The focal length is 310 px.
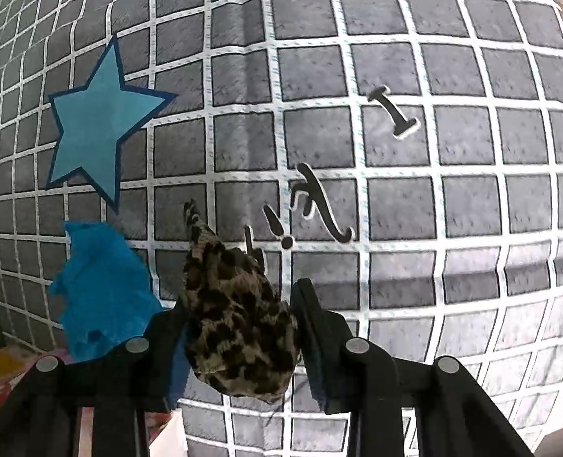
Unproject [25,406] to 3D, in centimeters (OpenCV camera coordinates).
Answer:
(-5.7, 4.3, 4.3)

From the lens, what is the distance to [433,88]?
143 millimetres

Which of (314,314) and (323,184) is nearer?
(314,314)

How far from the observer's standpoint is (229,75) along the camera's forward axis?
0.16 meters

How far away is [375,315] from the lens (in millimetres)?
159

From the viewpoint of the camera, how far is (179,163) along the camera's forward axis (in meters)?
0.17

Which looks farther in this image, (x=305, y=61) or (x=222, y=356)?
(x=305, y=61)

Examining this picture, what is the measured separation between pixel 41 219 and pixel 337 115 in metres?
0.24

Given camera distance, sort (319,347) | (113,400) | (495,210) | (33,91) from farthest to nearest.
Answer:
(33,91), (495,210), (319,347), (113,400)

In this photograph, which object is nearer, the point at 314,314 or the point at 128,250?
the point at 314,314

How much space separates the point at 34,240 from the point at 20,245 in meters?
0.03

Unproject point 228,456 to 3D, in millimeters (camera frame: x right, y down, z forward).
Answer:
(-35, 178, 188)

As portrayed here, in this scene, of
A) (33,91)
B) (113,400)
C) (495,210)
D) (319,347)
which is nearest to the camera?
(113,400)

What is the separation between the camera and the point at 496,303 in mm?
145

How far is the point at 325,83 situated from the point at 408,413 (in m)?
0.21

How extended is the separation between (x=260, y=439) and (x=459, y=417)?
177 mm

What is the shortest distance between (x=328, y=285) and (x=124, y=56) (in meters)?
0.20

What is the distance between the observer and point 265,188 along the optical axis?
16.5 centimetres

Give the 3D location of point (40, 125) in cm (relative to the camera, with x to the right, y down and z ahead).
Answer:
(-20.7, -8.8, 19.4)

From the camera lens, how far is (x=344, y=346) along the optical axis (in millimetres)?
78

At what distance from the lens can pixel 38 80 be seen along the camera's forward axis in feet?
0.63

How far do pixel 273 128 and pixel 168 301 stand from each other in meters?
0.12

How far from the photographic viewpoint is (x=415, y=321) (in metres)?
0.16
